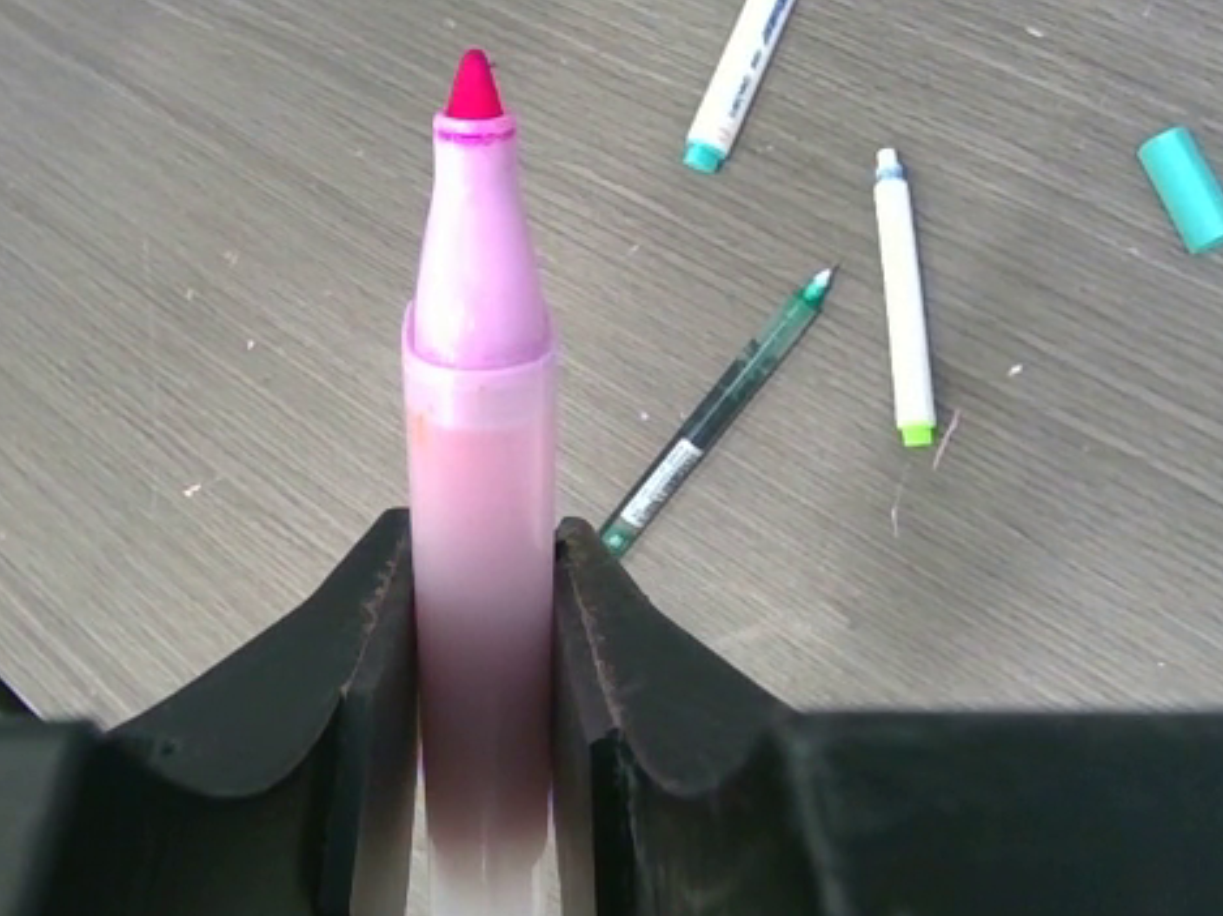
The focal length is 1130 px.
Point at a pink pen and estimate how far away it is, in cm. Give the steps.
Location: (478, 364)
Edges: (410, 511), (554, 511)
Size in the image = 554 - 410 = 144 px
Real size ≈ 1.4 cm
Depth = focal length × real size / size in the image = 1130 × 1.4 / 144 = 11.0 cm
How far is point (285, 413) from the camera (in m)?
0.396
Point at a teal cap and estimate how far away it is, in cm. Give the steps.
Location: (1190, 189)
Edges: (1157, 133), (1221, 247)
Size in the image = √((1221 - 1157)² + (247 - 133)²) = 131 px
Real size ≈ 3.2 cm
Depth = focal length × real size / size in the image = 1130 × 3.2 / 131 = 27.6 cm
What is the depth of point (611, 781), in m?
0.082
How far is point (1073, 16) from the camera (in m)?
0.297
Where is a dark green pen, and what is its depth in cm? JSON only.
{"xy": [715, 413], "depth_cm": 32.5}
